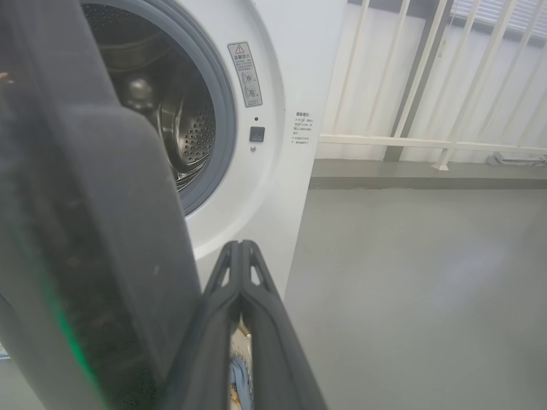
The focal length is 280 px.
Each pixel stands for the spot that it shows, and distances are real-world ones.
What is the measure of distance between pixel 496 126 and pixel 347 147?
808 mm

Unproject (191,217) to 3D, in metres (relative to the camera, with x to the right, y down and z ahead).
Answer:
(-0.131, 0.021, 0.442)

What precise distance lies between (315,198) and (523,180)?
1278 mm

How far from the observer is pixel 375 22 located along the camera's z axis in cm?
117.1

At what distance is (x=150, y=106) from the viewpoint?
0.62m

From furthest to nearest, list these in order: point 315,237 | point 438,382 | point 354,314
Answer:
point 315,237 > point 354,314 > point 438,382

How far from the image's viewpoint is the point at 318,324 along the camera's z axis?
0.68 m

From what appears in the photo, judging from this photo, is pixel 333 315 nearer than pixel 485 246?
Yes

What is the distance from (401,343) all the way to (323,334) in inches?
7.08

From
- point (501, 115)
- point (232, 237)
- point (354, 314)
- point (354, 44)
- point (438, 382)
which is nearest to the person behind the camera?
point (232, 237)

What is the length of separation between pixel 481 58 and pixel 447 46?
0.637ft

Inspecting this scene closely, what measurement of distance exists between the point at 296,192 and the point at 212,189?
0.443 ft

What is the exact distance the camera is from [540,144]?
5.688 feet

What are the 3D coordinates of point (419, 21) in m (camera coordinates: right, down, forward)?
(0.629, -0.790, 1.215)

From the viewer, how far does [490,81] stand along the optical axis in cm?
140.5

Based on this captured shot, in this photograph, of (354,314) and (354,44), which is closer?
(354,314)

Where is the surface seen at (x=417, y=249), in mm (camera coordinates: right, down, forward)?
(499, 154, 1019)

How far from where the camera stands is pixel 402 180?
1486 mm

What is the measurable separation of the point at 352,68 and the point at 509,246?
3.067 feet

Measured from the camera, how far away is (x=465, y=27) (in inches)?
48.63

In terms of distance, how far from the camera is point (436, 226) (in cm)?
117.9

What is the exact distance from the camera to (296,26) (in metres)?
0.34

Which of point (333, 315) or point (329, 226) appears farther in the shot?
point (329, 226)
